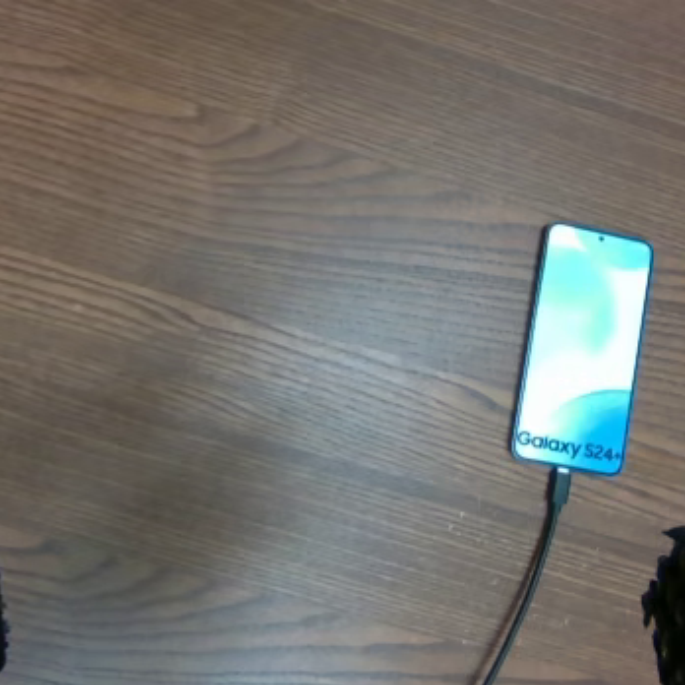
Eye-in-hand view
Hey, is the phone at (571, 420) within 0.2 m of your fingertips right now?
Answer:
No
